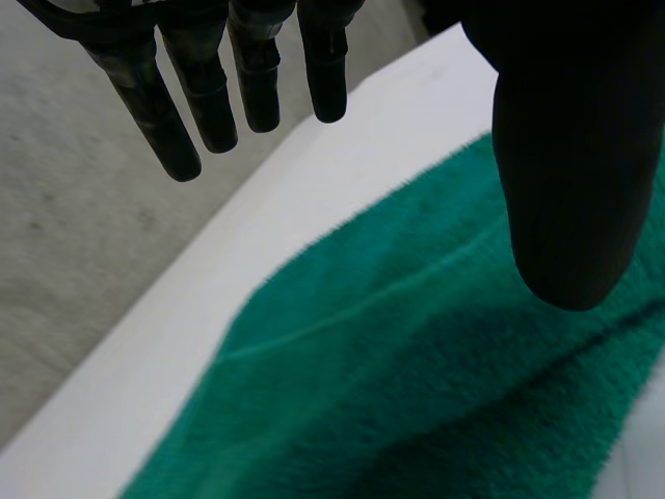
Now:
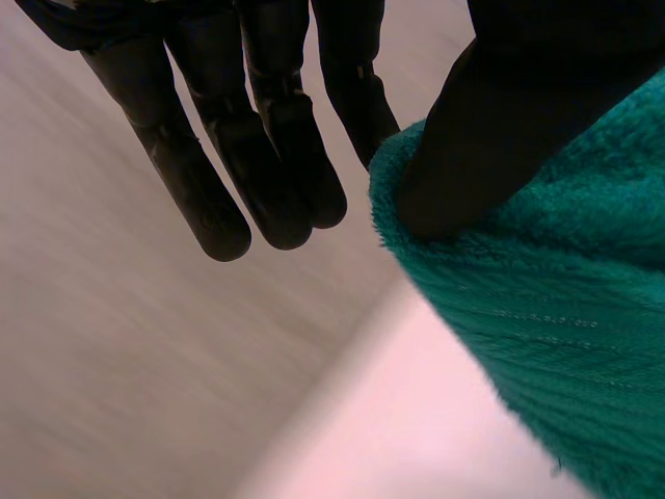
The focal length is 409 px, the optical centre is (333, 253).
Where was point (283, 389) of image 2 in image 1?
[11, 386]
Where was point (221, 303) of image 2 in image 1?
out of view
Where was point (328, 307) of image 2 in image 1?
[87, 278]
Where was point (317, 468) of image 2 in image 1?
[34, 472]
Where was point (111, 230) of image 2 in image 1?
out of view
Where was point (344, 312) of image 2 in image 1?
[110, 284]
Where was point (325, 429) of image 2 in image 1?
[61, 422]
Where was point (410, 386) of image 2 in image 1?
[166, 344]
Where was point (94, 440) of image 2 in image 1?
out of view
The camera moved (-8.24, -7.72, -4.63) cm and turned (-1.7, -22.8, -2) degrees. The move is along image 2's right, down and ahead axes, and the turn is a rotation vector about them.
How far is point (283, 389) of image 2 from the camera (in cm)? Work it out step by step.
Same point in image 1: (11, 386)
Lens distortion: small
With the camera's turn undone = (11, 386) rotated by (1.7, 22.8, 2) degrees = (218, 343)
Disparity in x = 218 − 283 = -65 px
Pixels from centre = 218 − 333 = -115 px
Depth = (focal length × move right − pixels from centre × move ahead) ÷ disparity = (409 × (-8.24) − (-115) × (-4.63)) ÷ (-65) = (-3370.16 − 532.45) ÷ (-65) = -3902.61 ÷ (-65) = 60.0 cm
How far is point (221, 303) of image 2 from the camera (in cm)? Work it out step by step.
Same point in image 1: out of view, so can't triangulate
Depth ≈ 57.2 cm
